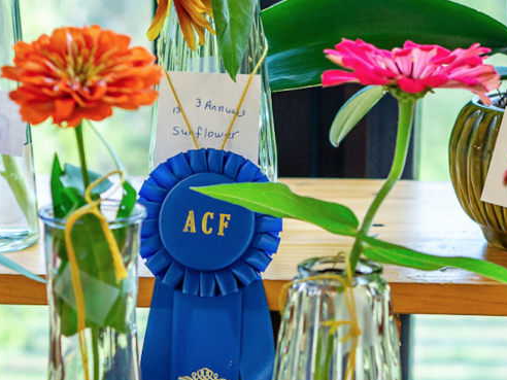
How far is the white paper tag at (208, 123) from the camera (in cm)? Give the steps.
Endpoints: (156, 117), (259, 117)
Physical size ≈ 7.6 cm
Apparent size = 259 − 156 = 103 px
Focal length ≈ 1020 px
Distance from the camera = focal length × physical size / apparent size = 1020 × 7.6 / 103 = 75.3 cm
